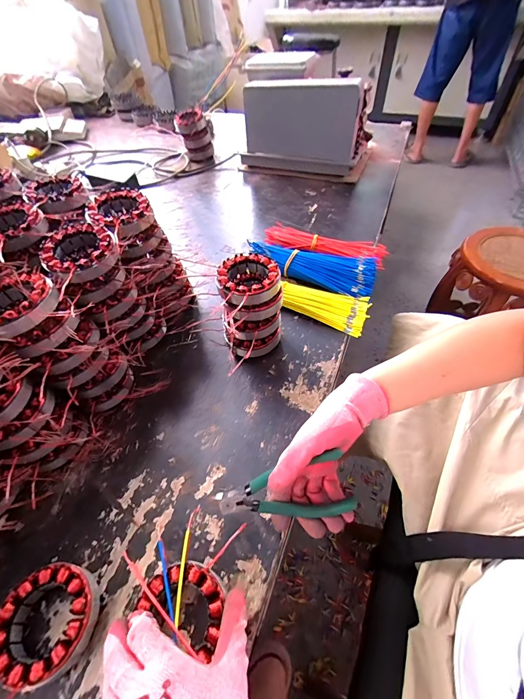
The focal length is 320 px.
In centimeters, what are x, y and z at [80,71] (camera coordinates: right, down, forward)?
(-78.0, -119.3, 135.8)

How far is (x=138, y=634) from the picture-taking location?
0.784 feet

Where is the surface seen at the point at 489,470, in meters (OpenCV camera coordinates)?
(0.314, 0.167, 0.436)

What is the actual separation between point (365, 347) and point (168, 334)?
0.863m

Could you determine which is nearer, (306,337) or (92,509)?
(92,509)

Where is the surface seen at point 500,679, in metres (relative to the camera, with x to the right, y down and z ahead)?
(0.215, 0.297, 0.285)

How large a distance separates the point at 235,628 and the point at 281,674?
0.412 meters

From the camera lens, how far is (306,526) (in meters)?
0.322

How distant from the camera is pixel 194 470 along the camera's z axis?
395mm

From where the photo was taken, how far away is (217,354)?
1.670 ft

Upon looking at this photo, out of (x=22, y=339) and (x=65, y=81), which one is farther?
(x=65, y=81)

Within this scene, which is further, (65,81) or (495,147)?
(495,147)

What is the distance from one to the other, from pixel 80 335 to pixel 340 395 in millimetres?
315

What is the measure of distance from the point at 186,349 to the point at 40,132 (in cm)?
110.6

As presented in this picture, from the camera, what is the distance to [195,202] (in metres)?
0.826

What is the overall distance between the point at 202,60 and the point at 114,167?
160.3 cm

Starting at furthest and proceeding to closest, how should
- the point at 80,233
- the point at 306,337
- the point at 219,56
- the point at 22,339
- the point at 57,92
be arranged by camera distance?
1. the point at 219,56
2. the point at 57,92
3. the point at 306,337
4. the point at 80,233
5. the point at 22,339

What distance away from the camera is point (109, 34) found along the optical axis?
145.3 centimetres

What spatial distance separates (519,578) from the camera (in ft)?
1.081

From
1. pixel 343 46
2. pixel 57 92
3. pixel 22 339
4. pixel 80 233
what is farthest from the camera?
pixel 343 46

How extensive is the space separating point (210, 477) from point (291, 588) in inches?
22.42

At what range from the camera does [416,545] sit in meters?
0.425

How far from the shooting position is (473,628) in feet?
1.055
